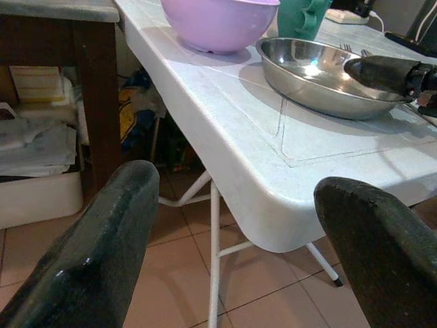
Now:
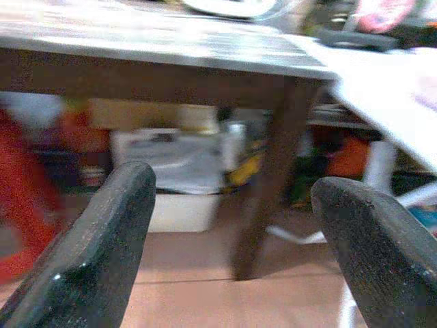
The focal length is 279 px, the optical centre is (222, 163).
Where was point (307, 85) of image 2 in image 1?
[93, 31]
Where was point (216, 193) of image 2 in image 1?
[68, 171]
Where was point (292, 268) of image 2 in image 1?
[172, 232]
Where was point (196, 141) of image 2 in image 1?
[43, 116]
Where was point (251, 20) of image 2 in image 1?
out of view
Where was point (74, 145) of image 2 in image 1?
out of view
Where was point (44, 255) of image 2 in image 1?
on the gripper
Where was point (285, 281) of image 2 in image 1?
[165, 246]
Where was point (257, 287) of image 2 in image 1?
hidden
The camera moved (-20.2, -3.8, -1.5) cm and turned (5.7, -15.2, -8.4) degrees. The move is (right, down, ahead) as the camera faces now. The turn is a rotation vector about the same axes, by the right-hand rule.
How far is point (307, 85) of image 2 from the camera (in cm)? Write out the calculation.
Same point in image 1: (93, 31)
Lens distortion: small
Corrected for the turn = (93, 31) rotated by (-5.7, 15.2, 8.4) degrees = (194, 61)
Parallax in x = 194 - 307 = -113 px
Pixels from centre = 194 - 222 = -28 px
Depth = (focal length * move right - pixels from centre * move ahead) / parallax = (279 * (-20.2) - (-28) * (-1.5)) / (-113) = (-5635.8 - 42) / (-113) = -5677.8 / (-113) = 50.2 cm
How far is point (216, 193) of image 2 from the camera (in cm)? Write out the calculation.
Same point in image 1: (68, 171)
Lens distortion: small
Corrected for the turn = (68, 171) rotated by (-5.7, 15.2, 8.4) degrees = (152, 181)
Parallax in x = 152 - 216 = -64 px
Pixels from centre = 152 - 222 = -70 px
Depth = (focal length * move right - pixels from centre * move ahead) / parallax = (279 * (-20.2) - (-70) * (-1.5)) / (-64) = (-5635.8 - 105) / (-64) = -5740.8 / (-64) = 89.7 cm
